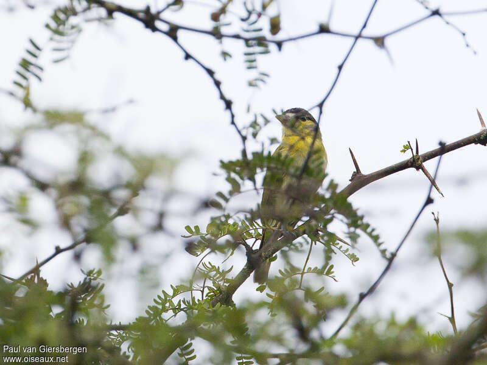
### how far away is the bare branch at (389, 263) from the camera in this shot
It's roughly 52.9 cm from the lens.

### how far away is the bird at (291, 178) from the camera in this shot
It's roughly 56.5 cm from the lens.

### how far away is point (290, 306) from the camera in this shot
It's roughly 49.3 cm from the lens.

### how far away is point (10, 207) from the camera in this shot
It's roughly 49.2 cm from the lens.

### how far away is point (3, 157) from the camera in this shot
It's roughly 51.9 cm from the lens.

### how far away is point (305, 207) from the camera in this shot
It's roughly 56.3 cm from the lens.

